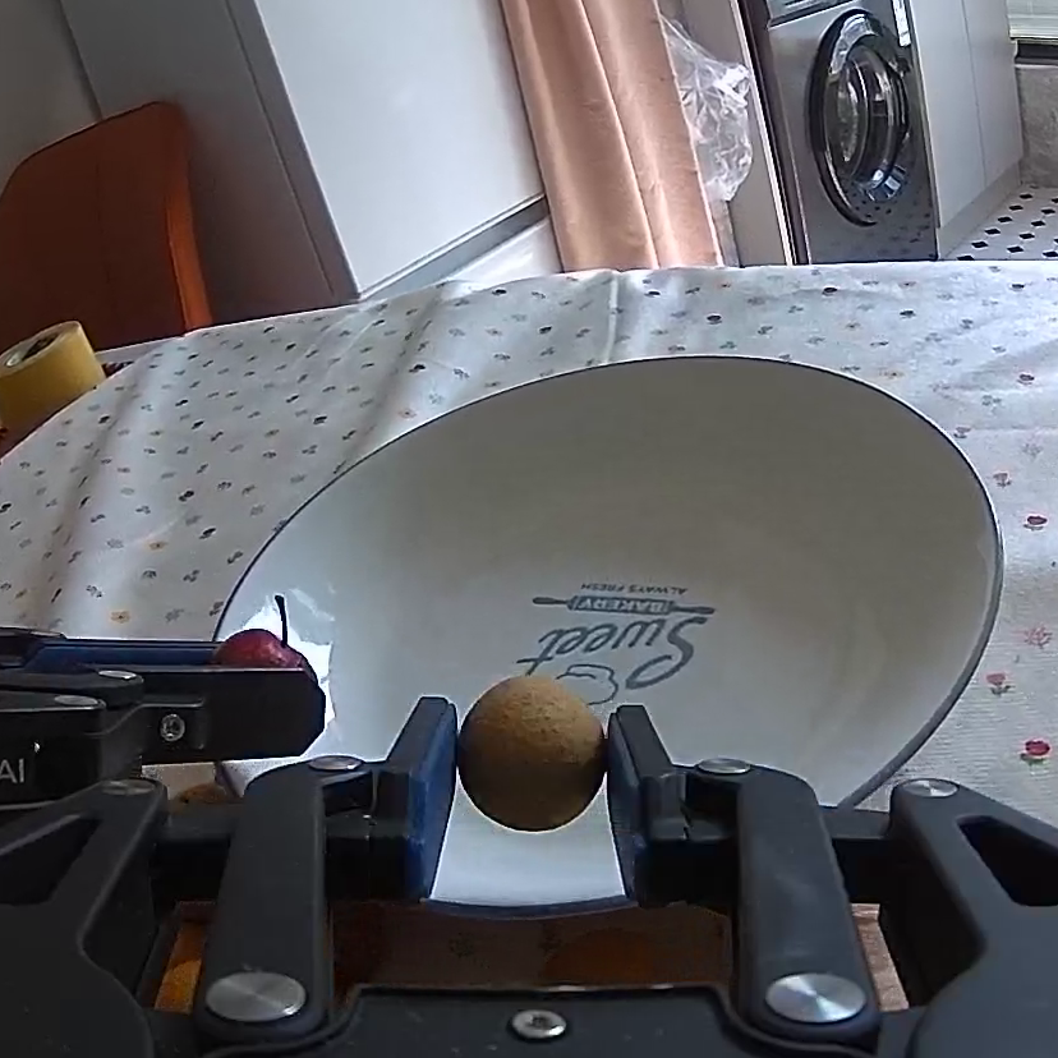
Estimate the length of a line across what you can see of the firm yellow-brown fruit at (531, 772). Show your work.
Physical size ≈ 2.3 cm
Edges: (531, 676), (531, 831)
Size in the image = 831 - 676 = 155 px
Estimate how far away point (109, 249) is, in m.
1.140
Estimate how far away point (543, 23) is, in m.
1.151
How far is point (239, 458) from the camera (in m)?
0.443
